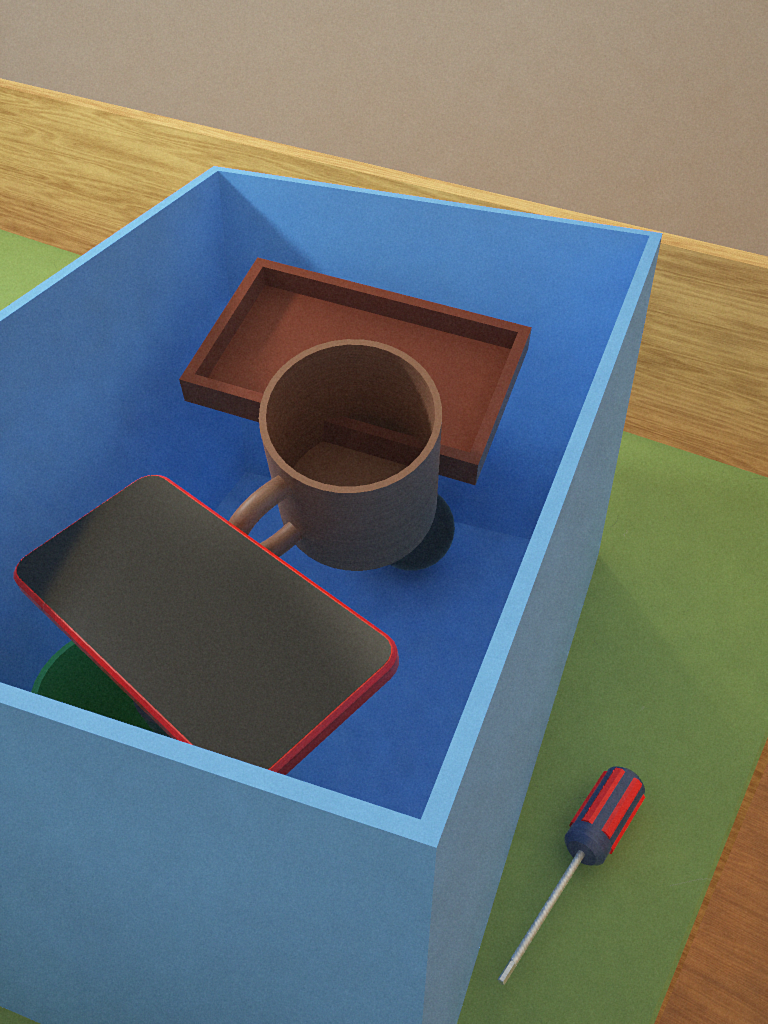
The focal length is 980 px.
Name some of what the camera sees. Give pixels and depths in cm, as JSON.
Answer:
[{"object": "mug", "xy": [297, 437], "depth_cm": 46.8}, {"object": "screwdriver", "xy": [591, 837], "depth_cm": 45.3}]

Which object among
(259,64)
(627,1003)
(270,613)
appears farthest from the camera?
(259,64)

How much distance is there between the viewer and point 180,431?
59.6 centimetres

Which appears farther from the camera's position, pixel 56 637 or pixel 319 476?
pixel 56 637

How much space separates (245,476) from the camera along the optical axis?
69.8 centimetres

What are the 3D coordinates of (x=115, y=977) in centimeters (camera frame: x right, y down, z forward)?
(-9.5, 16.4, 34.5)

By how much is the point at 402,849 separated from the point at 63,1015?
0.24 meters

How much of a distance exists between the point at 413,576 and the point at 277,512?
111mm

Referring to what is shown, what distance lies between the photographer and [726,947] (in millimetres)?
1395

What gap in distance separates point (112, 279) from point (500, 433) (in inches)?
9.76

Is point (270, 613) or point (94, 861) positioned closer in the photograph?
point (94, 861)

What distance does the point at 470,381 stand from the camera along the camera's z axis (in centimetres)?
50.6

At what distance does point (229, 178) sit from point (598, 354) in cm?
23.6

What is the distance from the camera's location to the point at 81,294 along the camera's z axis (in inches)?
18.54

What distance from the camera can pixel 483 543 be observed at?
0.64 metres

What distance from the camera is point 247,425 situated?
676mm

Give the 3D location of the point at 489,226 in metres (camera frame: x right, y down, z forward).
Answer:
(0.057, -0.155, 0.529)

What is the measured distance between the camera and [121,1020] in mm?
369
